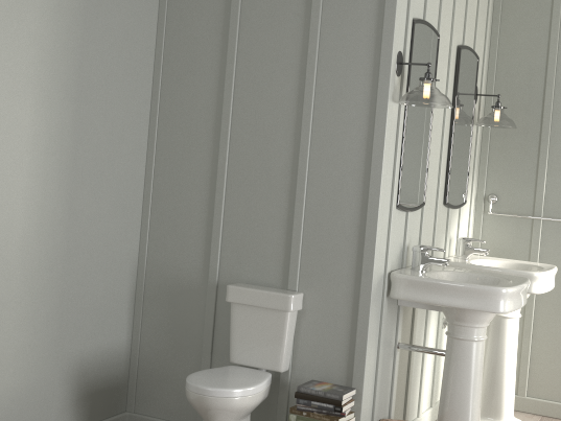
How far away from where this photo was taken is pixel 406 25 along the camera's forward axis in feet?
13.1

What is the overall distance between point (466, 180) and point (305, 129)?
148cm

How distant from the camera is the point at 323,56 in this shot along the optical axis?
3.99m

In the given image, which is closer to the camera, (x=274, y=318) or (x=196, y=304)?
(x=274, y=318)

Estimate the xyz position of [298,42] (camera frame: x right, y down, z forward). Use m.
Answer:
(0.08, -0.74, 4.04)

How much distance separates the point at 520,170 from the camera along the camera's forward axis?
212 inches

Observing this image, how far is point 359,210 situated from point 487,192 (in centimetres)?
177

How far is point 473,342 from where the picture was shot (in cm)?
410

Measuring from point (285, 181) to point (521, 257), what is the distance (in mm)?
1945

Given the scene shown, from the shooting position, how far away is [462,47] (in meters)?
4.78

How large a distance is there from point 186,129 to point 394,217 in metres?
1.05

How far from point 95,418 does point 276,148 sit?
57.9 inches

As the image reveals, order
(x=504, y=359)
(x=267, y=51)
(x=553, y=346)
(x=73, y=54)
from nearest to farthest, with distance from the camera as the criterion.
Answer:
(x=73, y=54) < (x=267, y=51) < (x=504, y=359) < (x=553, y=346)

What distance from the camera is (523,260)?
5.38m

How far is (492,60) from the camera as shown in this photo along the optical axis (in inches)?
213

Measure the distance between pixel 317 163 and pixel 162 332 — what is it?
43.8 inches

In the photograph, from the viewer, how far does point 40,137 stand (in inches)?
145

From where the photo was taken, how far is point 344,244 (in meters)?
3.96

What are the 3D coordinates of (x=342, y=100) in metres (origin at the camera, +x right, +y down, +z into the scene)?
(0.27, -0.47, 3.96)

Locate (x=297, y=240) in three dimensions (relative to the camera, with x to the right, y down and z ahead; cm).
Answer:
(7, 13, 405)

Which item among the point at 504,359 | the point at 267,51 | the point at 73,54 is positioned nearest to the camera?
the point at 73,54

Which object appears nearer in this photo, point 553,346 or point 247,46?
point 247,46
